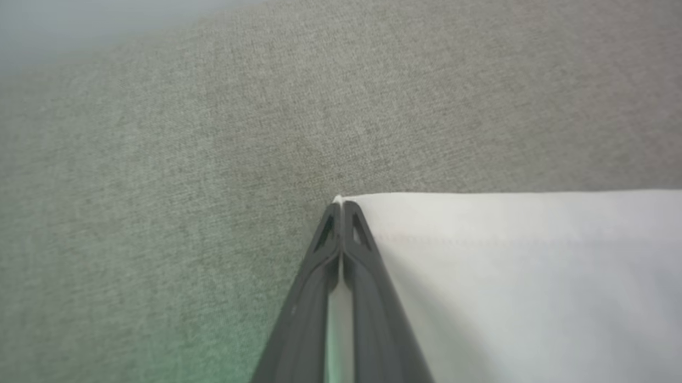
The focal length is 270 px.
(1) Where along the depth axis is the point at (610, 118), counting from the camera? A rough figure will do. Write numbers in words.
Solution: ten centimetres
(2) What's the z-distance of the point at (546, 150) from the camera? A rough figure will do. Write numbers in words.
Solution: nine centimetres
(3) Distance between the point at (381, 177) and the point at (85, 308) please
A rough figure will do. Write numbers in words.
Solution: ten centimetres
(4) Give me the depth of the point at (233, 157). A rough figure will do. Write numbers in words.
Solution: nine centimetres
(5) Camera-to-point at (554, 128) range? A rough figure will do. Write numbers in words.
Solution: ten centimetres
(6) how far is the point at (395, 131) from the point at (554, 128) in real life
A rough figure will do. Write numbers in words.
Solution: six centimetres
(7) Looking at this photo, what's the depth of the point at (395, 131)? A rough figure will do. Write numbers in words.
Solution: nine centimetres
(8) What distance separates the point at (85, 308) from the camera? A rough figure will do. Write numbers in words.
Solution: eight centimetres
